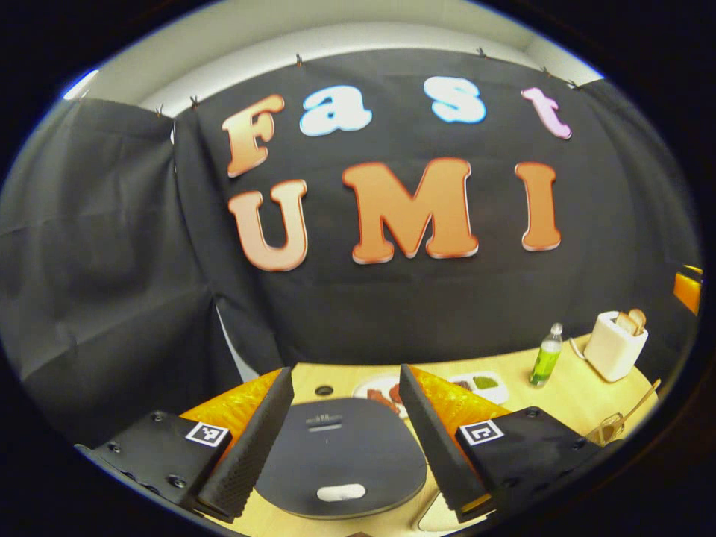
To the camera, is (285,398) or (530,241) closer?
(285,398)

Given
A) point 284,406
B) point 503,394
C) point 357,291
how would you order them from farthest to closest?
point 357,291 → point 503,394 → point 284,406

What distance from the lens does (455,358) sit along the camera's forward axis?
0.684 meters

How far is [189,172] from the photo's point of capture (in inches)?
29.43

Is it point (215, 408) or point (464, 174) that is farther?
point (464, 174)

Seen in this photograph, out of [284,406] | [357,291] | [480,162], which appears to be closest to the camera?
[284,406]

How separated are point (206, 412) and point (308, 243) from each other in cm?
66.8

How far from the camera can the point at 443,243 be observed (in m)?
0.608

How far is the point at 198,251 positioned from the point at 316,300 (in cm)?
55.9

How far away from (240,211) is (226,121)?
468 mm

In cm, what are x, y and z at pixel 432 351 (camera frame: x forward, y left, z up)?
(69.5, -24.5, -30.0)

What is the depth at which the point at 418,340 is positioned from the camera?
2.288 feet

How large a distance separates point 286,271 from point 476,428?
0.765 meters

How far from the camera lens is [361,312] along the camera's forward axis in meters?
0.723

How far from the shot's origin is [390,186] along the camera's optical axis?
60.1cm

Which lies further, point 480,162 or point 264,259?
point 264,259

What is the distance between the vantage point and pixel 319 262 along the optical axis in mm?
722

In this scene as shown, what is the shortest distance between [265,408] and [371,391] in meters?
0.569

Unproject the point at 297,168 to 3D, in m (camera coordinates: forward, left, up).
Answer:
(0.663, 0.181, 0.356)

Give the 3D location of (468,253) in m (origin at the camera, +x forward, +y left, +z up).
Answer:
(0.598, -0.302, 0.046)

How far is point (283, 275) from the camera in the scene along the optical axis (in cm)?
78.0

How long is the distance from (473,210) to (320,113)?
568mm

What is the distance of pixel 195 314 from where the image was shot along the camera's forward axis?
29.34 inches
